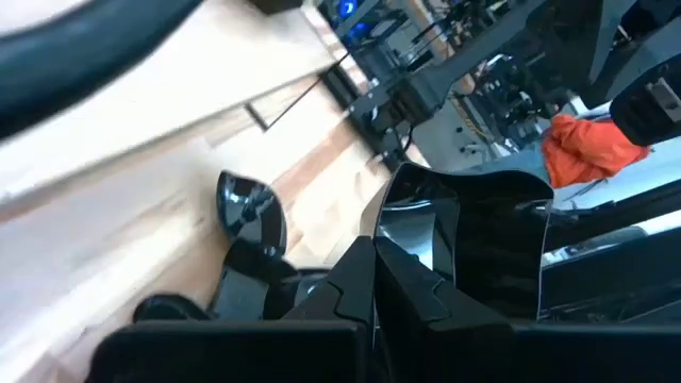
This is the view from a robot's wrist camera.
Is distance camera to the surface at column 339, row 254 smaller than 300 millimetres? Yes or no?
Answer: No.
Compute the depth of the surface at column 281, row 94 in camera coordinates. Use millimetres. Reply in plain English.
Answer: The depth is 555 millimetres.
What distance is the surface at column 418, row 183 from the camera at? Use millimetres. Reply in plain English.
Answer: I'd estimate 146 millimetres.
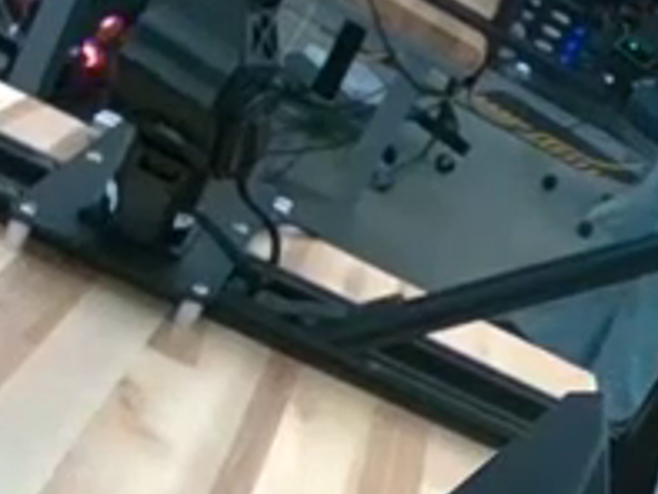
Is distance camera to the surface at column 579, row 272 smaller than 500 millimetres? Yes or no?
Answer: No.
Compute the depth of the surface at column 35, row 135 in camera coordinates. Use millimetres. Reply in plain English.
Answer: The depth is 823 millimetres.
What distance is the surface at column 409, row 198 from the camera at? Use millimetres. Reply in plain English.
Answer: I'd estimate 3316 millimetres.
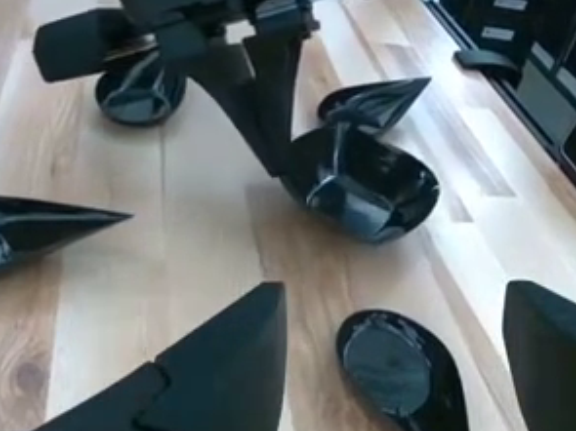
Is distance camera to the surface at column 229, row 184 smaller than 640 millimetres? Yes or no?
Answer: Yes.
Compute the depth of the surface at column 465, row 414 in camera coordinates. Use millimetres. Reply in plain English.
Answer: The depth is 244 millimetres.
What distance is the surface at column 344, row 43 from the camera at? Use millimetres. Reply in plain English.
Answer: I'd estimate 532 millimetres.
